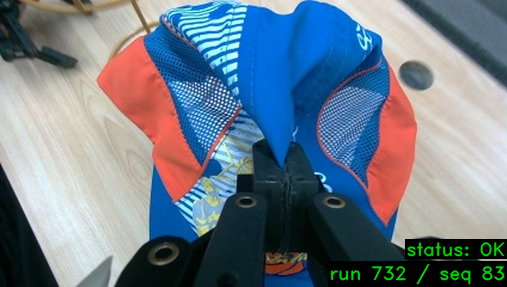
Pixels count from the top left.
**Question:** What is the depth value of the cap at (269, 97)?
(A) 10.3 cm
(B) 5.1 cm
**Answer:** (A) 10.3 cm

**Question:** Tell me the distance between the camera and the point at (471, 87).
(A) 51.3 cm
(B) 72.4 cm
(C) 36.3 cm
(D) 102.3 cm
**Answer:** (C) 36.3 cm

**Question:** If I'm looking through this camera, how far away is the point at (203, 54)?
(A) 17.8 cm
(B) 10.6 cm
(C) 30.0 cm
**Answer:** (B) 10.6 cm

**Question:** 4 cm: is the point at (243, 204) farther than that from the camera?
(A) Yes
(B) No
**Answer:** (A) Yes

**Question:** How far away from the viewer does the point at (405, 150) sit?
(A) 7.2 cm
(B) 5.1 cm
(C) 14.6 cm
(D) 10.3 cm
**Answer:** (C) 14.6 cm

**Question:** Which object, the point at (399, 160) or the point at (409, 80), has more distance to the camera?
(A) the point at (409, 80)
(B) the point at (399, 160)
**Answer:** (A) the point at (409, 80)

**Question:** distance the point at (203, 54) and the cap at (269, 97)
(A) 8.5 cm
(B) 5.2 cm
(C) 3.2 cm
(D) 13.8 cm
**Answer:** (C) 3.2 cm

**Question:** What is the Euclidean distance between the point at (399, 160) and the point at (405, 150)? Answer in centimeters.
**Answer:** 0.8 cm

